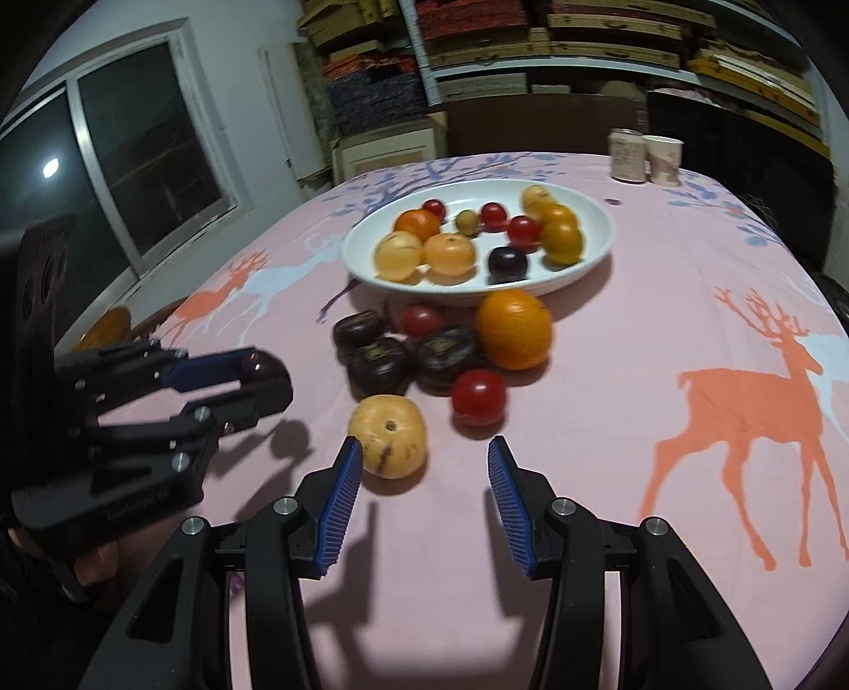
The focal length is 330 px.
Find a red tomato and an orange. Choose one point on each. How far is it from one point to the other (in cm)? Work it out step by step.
Red tomato: at (478, 394), depth ≈ 15.7 cm
Orange: at (514, 329), depth ≈ 16.8 cm
Gap in the image plane ≈ 3.9 cm
Depth gap = 16.8 - 15.7 = 1.1 cm
Distance = √(gap in the image plane² + depth gap²) = √(3.9² + 1.1²) = 4.1 cm
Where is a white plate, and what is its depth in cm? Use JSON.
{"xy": [544, 278], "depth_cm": 19.2}
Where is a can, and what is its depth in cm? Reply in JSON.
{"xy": [626, 142], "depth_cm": 35.7}
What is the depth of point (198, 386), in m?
0.143
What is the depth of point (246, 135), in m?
1.064
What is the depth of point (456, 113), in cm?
112.6
